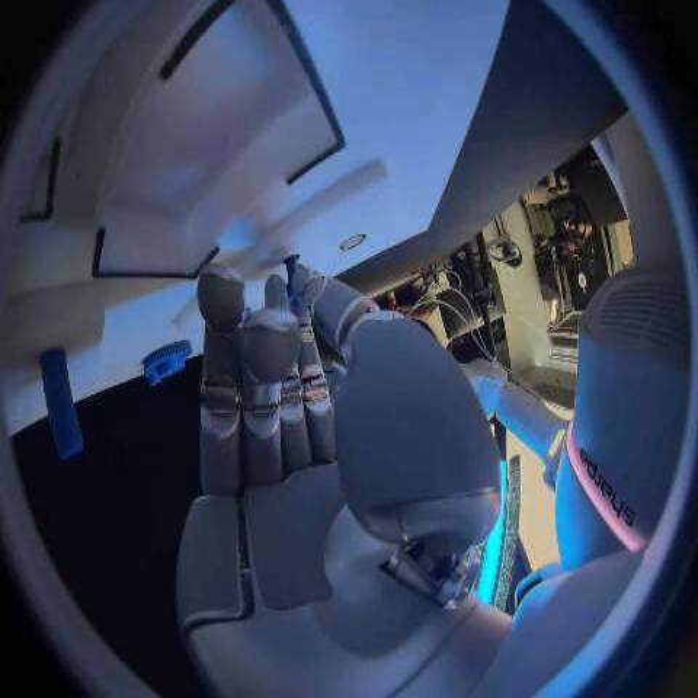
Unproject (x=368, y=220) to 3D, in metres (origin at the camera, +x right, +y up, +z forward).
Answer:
(0.018, 0.078, 0.137)

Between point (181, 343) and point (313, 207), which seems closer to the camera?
point (313, 207)

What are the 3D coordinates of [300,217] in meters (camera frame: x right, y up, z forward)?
(-0.024, 0.056, 0.094)

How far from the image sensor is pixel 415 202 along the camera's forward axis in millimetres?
141

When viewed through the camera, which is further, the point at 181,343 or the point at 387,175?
the point at 181,343

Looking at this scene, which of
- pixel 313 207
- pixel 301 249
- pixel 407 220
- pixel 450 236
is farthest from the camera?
pixel 450 236

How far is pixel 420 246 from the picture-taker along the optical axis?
1.029ft

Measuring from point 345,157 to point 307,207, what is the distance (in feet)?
0.097

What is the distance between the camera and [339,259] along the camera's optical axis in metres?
0.194

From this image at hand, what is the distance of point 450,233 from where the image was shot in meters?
0.298

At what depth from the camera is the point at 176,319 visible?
0.412ft

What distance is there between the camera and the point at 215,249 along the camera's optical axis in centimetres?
6.0

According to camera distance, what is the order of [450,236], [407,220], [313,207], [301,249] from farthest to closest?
[450,236], [407,220], [301,249], [313,207]

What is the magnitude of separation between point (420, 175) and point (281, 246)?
97mm

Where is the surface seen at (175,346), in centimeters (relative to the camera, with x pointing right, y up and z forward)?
(-18.6, 0.2, 16.8)

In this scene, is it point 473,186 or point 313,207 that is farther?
point 473,186

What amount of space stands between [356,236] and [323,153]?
0.378 feet

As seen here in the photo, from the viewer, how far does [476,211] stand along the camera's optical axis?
22.1 centimetres

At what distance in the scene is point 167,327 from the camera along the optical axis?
0.129 meters

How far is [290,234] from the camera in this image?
10.1cm

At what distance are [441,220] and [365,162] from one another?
18.8 cm

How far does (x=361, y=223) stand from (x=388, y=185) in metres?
0.036
